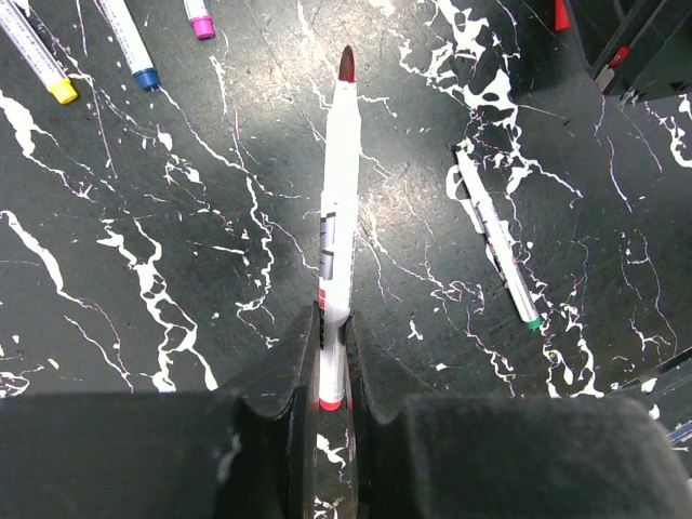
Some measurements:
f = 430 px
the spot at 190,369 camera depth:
25.9 centimetres.
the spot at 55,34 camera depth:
19.7 centimetres.
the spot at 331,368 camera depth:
13.1 centimetres.
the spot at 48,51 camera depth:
19.5 centimetres.
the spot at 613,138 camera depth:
25.4 centimetres.
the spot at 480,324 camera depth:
28.1 centimetres.
